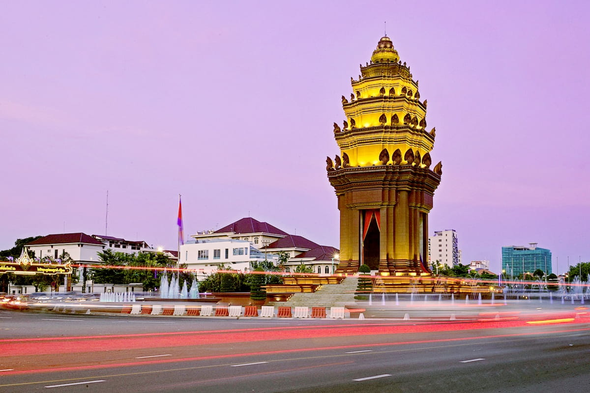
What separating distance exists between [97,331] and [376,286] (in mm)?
30972

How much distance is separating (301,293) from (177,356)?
119ft

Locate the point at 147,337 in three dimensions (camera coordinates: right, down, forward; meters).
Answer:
(-5.21, 4.97, 22.17)

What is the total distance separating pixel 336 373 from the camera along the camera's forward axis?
13.2m

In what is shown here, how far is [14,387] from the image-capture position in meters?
11.4

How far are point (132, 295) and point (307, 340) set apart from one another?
58.9 metres

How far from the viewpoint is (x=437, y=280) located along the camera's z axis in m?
54.0

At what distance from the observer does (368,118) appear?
201 ft

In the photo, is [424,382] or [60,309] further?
[60,309]

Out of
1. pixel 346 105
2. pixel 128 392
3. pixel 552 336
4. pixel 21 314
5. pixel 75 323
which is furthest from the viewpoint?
pixel 346 105

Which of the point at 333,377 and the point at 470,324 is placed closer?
the point at 333,377

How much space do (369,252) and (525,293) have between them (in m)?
15.8

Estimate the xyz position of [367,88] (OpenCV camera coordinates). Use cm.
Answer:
(709, -1068, 6188)

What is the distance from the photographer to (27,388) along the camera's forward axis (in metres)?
11.2

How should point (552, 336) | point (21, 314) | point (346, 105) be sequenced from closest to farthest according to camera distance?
point (552, 336)
point (21, 314)
point (346, 105)

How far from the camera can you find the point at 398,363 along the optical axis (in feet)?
48.4

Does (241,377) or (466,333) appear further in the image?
(466,333)

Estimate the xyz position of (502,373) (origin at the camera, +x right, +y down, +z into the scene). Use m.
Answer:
(4.41, 3.77, 13.37)

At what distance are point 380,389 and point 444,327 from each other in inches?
710

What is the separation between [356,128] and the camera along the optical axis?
60.4 metres

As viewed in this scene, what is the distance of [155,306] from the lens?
4128 centimetres

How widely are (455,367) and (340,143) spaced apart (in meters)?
49.0

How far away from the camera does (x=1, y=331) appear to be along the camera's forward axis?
2453 centimetres
